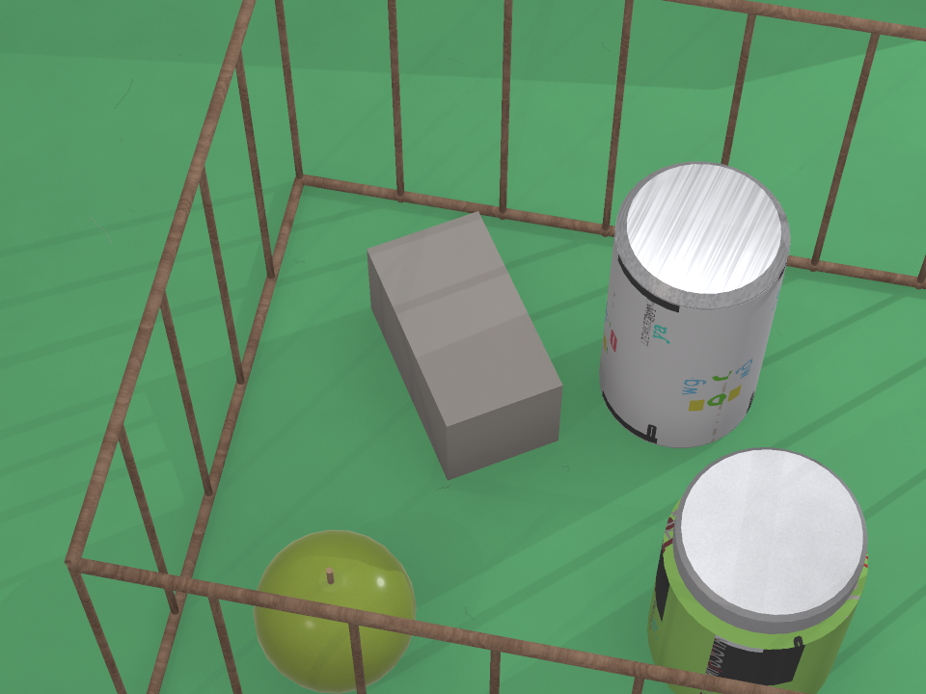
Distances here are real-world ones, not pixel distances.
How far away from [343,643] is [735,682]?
188mm

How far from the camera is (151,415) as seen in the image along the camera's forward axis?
2.983ft

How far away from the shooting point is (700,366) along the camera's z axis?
0.84 metres

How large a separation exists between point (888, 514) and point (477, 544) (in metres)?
0.17

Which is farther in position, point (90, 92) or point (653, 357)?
point (90, 92)

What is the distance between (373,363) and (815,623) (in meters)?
0.24

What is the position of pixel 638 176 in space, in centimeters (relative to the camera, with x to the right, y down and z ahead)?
(7.9, -7.6, 96.9)

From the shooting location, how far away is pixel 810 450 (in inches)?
35.46

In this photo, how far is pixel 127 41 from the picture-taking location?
1.01m

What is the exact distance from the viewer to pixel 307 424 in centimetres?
90.7

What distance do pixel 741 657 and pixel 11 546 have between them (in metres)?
0.30

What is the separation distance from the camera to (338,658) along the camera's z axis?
31.75 inches

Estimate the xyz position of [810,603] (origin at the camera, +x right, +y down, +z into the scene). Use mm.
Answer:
(122, 90, 756)

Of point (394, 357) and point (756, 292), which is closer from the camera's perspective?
point (756, 292)

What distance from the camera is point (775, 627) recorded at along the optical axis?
759mm

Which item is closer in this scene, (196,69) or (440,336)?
(440,336)

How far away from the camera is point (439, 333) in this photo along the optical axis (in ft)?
2.86
